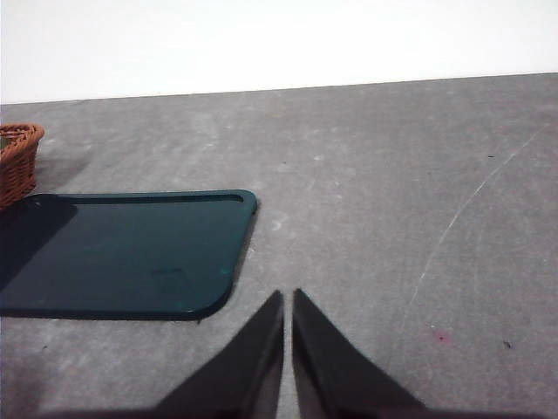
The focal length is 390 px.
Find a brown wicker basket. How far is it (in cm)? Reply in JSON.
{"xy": [22, 135], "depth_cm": 42.7}
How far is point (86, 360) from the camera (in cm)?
25.2
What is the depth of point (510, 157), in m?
0.420
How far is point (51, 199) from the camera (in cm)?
42.6
